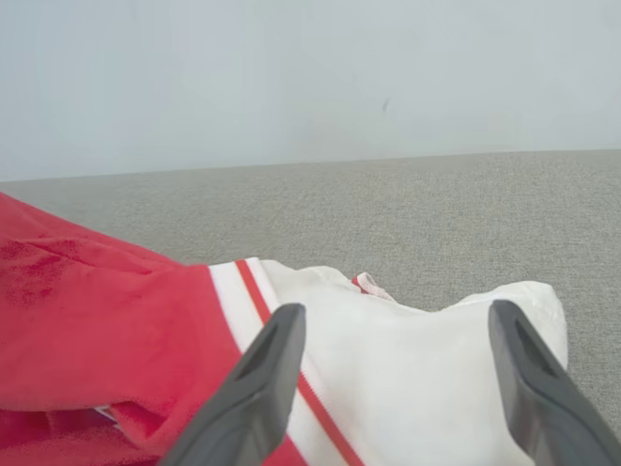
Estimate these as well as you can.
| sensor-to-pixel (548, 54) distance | 19 inches |
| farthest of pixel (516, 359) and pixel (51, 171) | Pixel (51, 171) |
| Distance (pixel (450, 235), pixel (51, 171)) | 26 inches |
